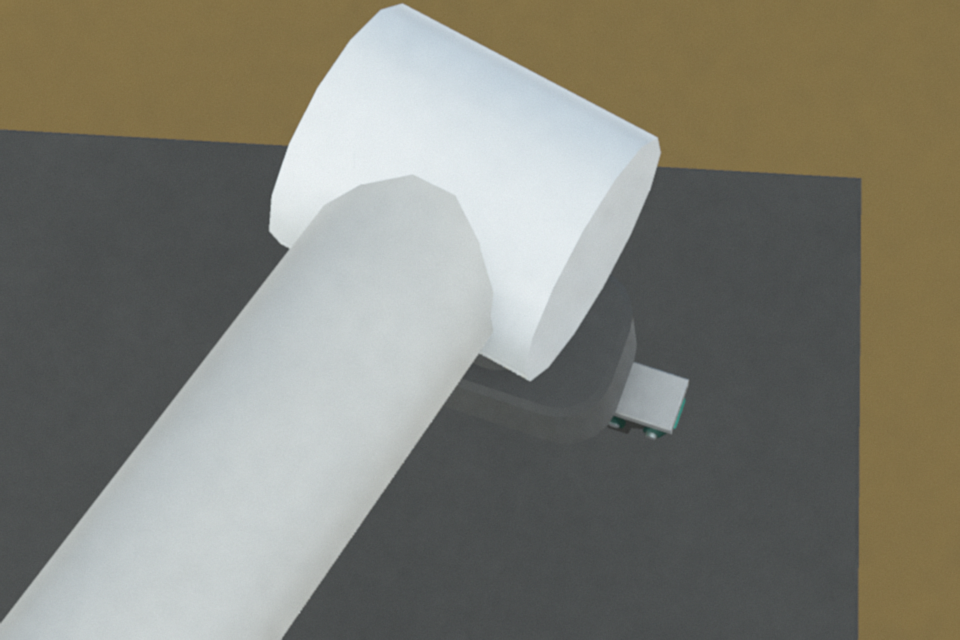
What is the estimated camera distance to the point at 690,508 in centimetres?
111.5

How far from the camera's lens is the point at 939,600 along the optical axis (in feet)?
6.085

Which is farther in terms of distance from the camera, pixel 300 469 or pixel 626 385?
pixel 626 385

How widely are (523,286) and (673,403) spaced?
0.722ft

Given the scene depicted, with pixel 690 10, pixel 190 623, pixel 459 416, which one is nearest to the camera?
pixel 190 623

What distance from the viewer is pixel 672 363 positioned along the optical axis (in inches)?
44.88

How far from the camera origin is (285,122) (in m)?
1.995

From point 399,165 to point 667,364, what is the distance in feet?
1.242

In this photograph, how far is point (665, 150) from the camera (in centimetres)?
198.7

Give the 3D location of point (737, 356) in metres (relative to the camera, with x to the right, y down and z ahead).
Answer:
(0.112, 0.016, 1.141)

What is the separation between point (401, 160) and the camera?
782 millimetres

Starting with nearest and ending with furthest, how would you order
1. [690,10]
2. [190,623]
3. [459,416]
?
[190,623] < [459,416] < [690,10]

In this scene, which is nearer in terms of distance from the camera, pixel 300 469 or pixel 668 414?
pixel 300 469

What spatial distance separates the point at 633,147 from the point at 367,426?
12.3cm

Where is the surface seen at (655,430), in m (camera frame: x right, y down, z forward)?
(0.067, 0.042, 1.007)

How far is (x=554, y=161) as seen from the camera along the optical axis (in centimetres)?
77.8

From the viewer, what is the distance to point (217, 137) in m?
1.990

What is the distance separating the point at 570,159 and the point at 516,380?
0.593 ft

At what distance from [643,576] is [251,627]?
419mm

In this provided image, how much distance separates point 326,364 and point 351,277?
3.1cm

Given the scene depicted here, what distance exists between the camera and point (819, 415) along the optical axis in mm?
1131

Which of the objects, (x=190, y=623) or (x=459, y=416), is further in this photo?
(x=459, y=416)

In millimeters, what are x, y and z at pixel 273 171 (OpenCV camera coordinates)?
(-92, -66, 1174)
